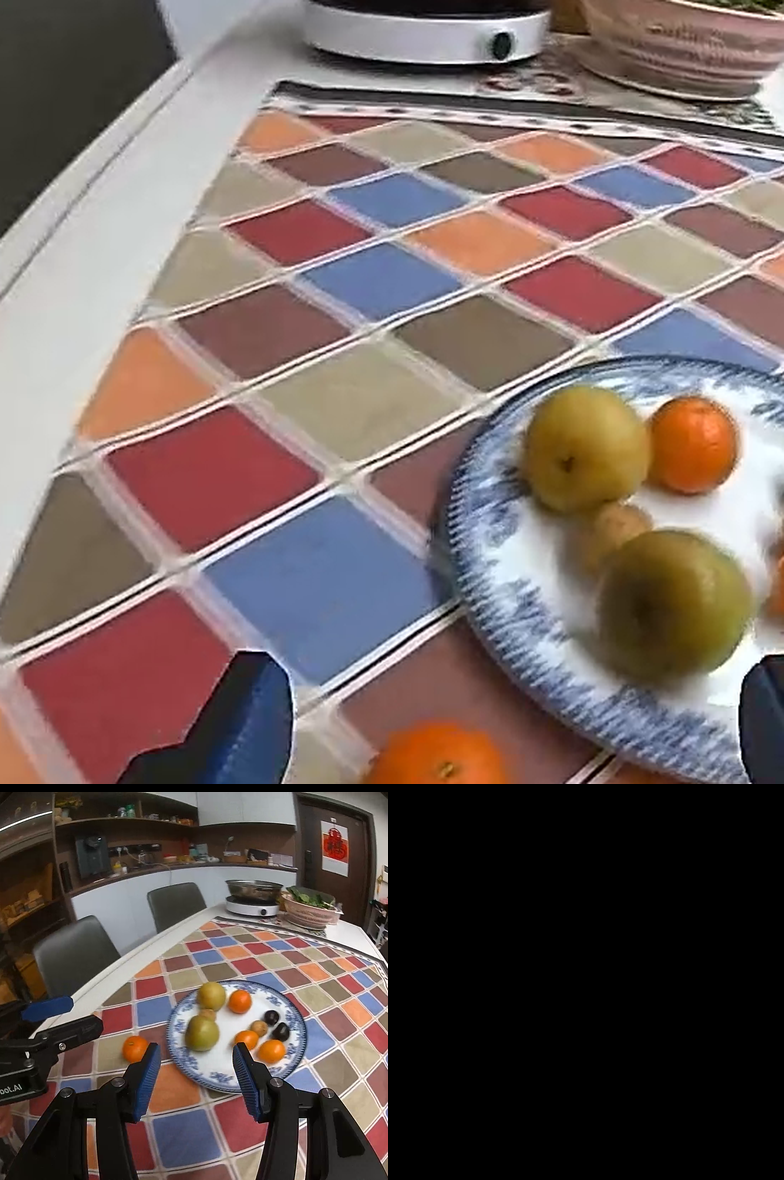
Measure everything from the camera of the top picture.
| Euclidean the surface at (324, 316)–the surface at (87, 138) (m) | 0.54 |
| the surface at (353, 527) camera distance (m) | 0.32 |
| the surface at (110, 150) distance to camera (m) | 0.62 |
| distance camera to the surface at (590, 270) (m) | 0.48 |
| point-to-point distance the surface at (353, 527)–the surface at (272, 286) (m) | 0.18 |
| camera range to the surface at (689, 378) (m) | 0.38 |
